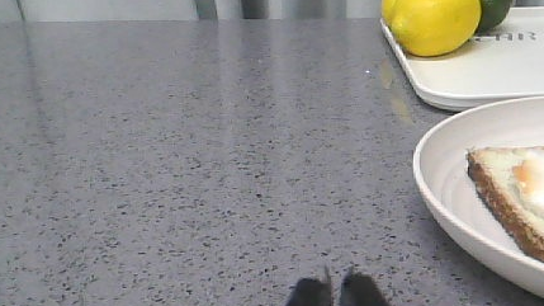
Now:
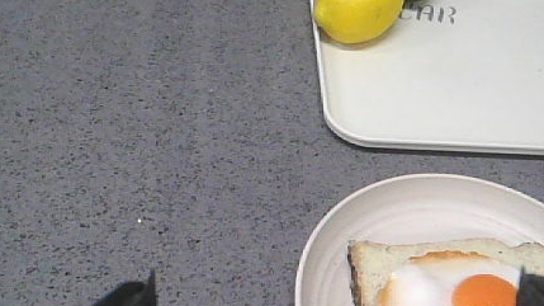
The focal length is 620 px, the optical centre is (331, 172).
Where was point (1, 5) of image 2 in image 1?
[102, 67]
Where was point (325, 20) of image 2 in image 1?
[404, 31]
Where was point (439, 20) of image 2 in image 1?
[520, 39]
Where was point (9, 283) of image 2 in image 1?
[99, 217]
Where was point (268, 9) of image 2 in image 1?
[346, 48]
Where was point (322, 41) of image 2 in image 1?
[404, 58]
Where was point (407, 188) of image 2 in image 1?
[522, 113]
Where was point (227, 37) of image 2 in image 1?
[310, 65]
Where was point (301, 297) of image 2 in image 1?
[421, 176]
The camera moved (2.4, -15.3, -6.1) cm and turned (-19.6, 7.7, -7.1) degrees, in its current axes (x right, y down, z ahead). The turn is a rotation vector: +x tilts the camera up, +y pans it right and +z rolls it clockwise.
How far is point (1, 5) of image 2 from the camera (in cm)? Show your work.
In image 1: (102, 67)
Lens distortion: small
Without the rotation = (102, 67) rotated by (19.6, -7.7, 7.1) degrees = (-8, -232)
Shift in y = -232 - 5 = -237 px
Pixels from centre = -232 - 172 = -404 px
Depth = (focal length × move down - pixels from centre × move ahead) / shift = (620 × (-15.3) - (-404) × (-6.1)) / (-237) = (-9486 - 2464.4) / (-237) = -11950.4 / (-237) = 50.4 cm
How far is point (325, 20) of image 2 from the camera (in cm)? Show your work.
In image 1: (404, 31)
Lens distortion: small
Without the rotation = (404, 31) rotated by (19.6, -7.7, 7.1) degrees = (358, -212)
Shift in y = -212 - 20 = -232 px
Pixels from centre = -212 - 172 = -384 px
Depth = (focal length × move down - pixels from centre × move ahead) / shift = (620 × (-15.3) - (-384) × (-6.1)) / (-232) = (-9486 - 2342.4) / (-232) = -11828.4 / (-232) = 51.0 cm
